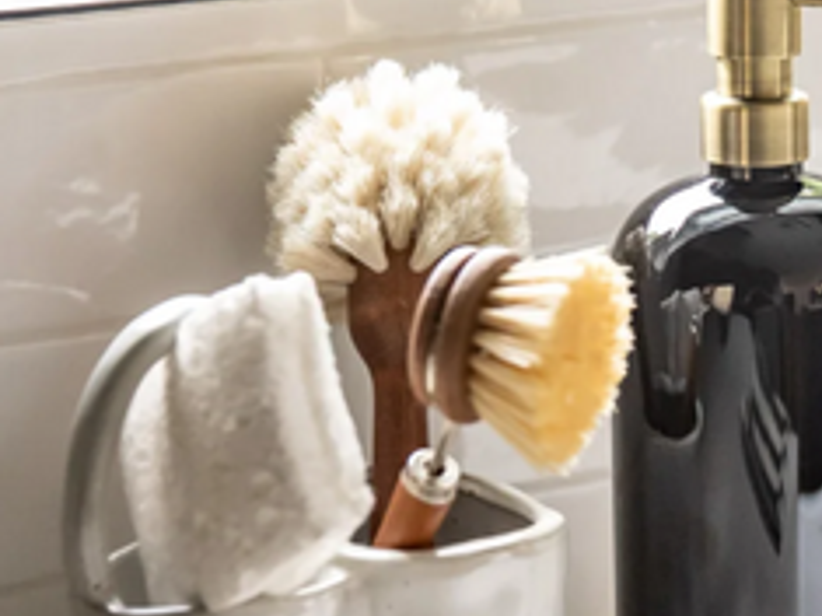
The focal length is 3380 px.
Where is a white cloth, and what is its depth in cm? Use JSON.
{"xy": [243, 449], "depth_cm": 77.2}
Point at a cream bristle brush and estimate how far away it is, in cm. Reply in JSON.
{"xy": [393, 218], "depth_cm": 85.0}
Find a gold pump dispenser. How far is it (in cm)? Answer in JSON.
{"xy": [767, 57], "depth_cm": 84.6}
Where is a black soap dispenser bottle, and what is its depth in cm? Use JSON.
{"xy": [764, 456], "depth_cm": 85.6}
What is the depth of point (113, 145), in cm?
89.4
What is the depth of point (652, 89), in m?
0.973
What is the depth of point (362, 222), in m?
0.852
